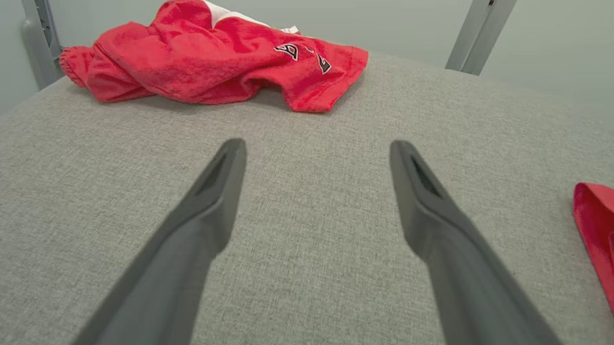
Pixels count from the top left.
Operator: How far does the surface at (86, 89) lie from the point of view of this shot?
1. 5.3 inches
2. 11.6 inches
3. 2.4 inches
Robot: 2
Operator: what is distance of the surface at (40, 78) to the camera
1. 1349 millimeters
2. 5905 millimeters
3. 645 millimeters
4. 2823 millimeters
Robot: 3
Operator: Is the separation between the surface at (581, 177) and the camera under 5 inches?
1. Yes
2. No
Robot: 2
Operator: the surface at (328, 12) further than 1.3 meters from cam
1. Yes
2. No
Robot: 2
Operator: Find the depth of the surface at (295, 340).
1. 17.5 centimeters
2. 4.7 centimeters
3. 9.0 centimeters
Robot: 1
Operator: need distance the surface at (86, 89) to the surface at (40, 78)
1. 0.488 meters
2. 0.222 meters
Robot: 1
